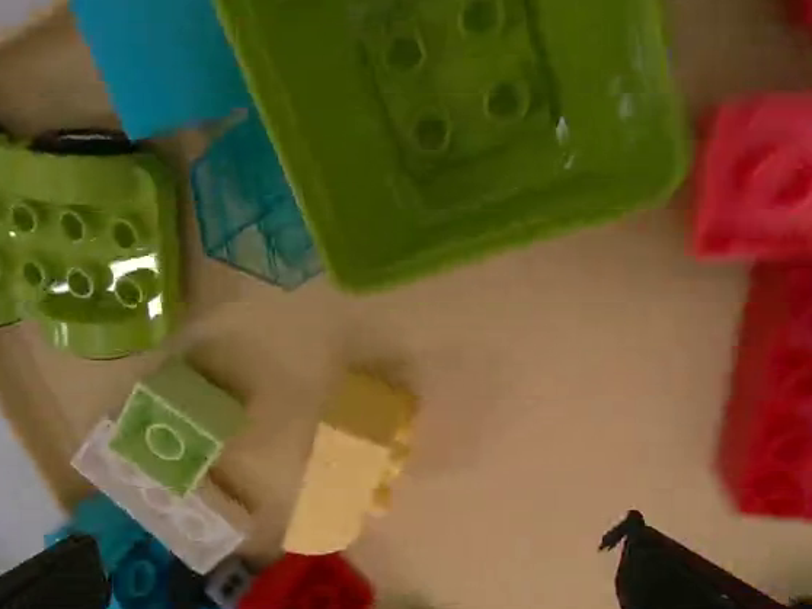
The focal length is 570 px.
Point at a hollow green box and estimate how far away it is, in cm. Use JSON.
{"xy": [176, 422], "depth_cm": 17.6}
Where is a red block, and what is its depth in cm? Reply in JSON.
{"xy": [306, 606], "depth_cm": 19.6}
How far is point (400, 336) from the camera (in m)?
0.167
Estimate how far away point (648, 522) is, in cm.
17.2
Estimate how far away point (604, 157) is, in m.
0.109
